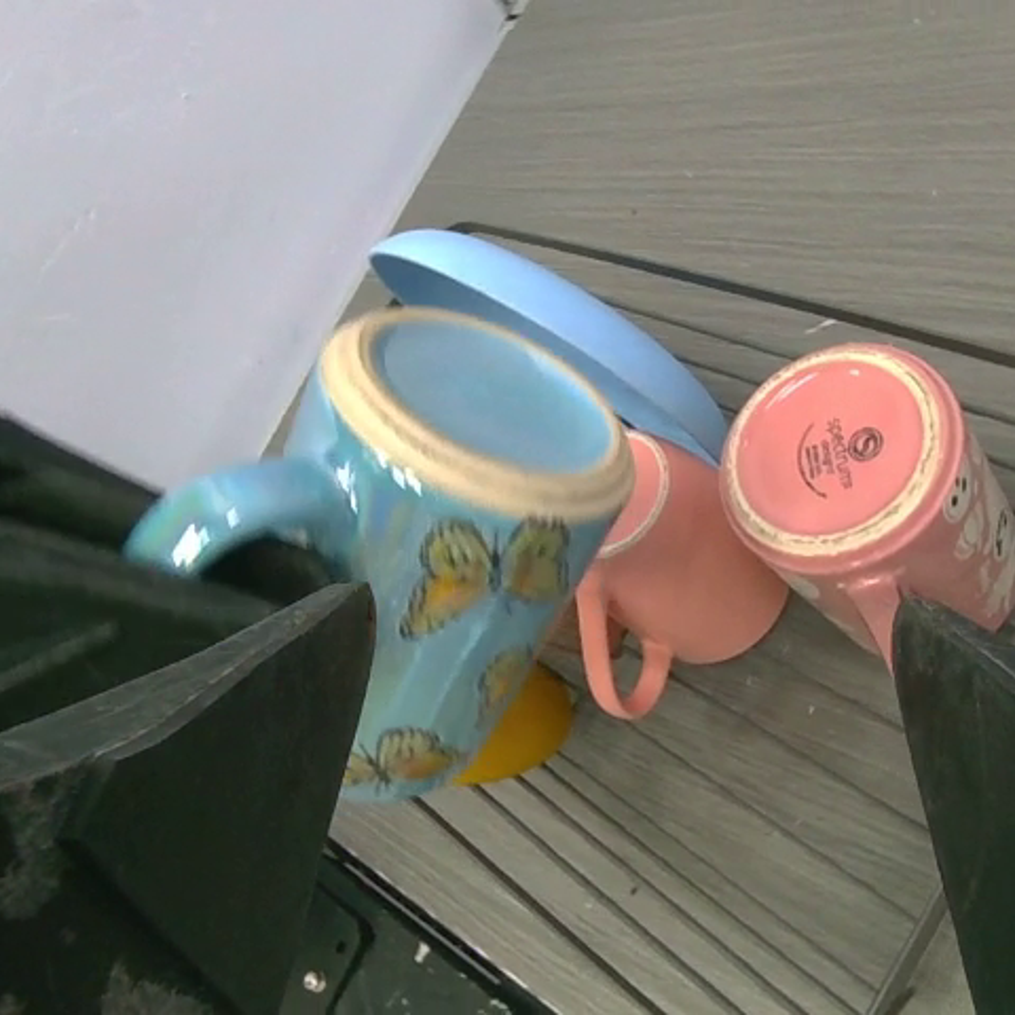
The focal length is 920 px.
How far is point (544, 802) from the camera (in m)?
0.467
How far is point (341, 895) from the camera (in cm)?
50.1
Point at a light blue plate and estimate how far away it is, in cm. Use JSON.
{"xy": [449, 269], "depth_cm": 35.7}
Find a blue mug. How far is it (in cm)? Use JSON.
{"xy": [449, 481], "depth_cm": 19.9}
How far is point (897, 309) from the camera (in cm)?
48.7
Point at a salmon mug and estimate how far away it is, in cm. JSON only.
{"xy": [859, 487], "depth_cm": 29.9}
